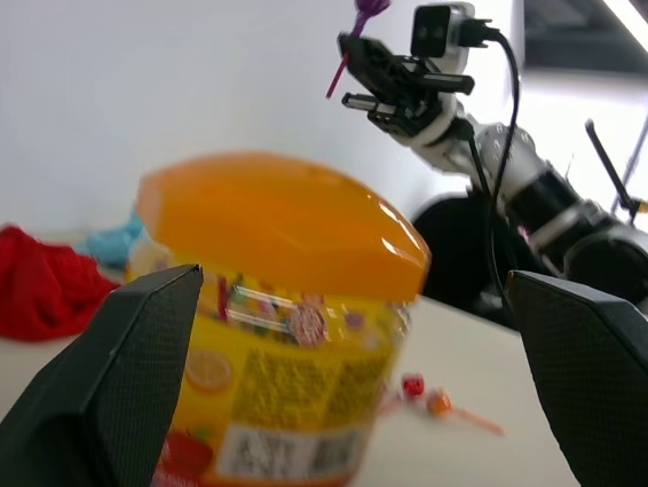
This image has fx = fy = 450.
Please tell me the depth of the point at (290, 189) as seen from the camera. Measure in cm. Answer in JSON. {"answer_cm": 16.6}
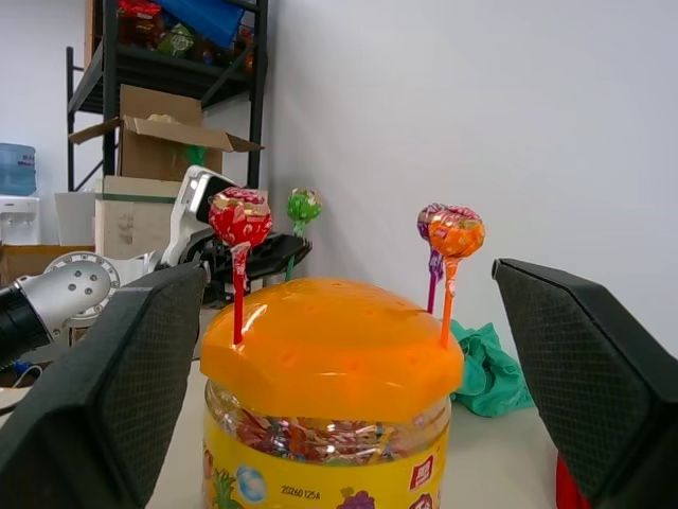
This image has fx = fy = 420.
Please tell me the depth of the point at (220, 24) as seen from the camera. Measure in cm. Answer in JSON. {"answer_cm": 121.4}
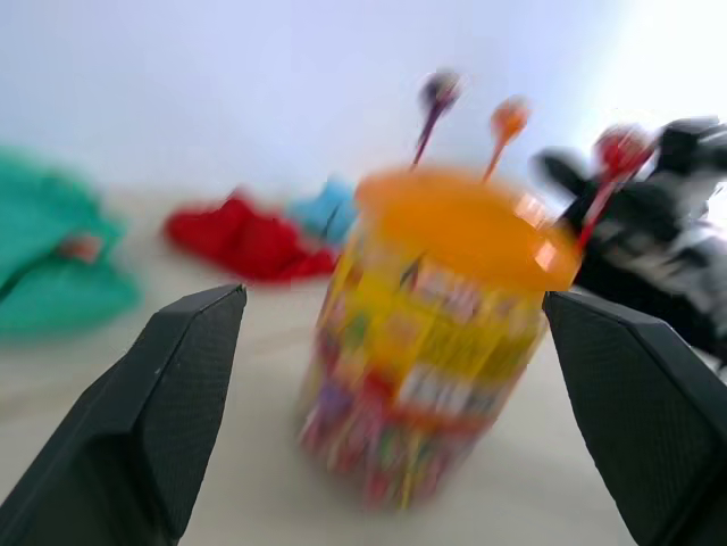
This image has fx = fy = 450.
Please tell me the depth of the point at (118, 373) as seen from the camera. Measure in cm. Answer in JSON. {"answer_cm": 6.2}
